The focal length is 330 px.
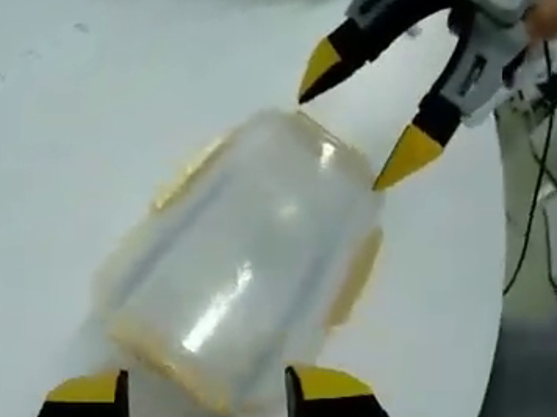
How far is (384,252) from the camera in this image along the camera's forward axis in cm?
28.9

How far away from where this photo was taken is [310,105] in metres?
0.354

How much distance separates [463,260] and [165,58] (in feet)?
1.288

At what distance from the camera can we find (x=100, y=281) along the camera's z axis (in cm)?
19.1

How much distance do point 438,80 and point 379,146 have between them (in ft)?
0.670

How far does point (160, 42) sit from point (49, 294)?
0.969 ft

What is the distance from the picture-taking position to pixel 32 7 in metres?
0.305

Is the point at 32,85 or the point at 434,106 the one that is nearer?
the point at 434,106

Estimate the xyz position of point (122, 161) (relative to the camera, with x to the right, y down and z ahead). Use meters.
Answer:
(-0.122, -0.038, 0.240)

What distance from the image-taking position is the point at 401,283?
0.279 m

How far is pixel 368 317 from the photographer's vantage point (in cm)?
25.1

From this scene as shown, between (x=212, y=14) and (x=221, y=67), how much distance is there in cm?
13.1

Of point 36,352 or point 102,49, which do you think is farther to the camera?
point 102,49

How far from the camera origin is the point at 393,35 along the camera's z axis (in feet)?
0.592

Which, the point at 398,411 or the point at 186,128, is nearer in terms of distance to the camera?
the point at 398,411

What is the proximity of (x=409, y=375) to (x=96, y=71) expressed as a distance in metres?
0.407

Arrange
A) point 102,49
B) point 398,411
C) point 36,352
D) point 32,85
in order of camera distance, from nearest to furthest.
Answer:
point 36,352 → point 398,411 → point 32,85 → point 102,49

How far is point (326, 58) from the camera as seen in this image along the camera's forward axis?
197mm

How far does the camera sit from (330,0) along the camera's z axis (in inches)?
22.53

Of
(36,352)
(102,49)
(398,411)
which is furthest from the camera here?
(102,49)

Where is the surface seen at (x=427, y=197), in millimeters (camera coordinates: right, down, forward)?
(171, -13, 351)

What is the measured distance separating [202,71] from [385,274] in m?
0.269

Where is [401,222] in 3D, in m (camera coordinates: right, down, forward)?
(0.123, 0.013, 0.315)
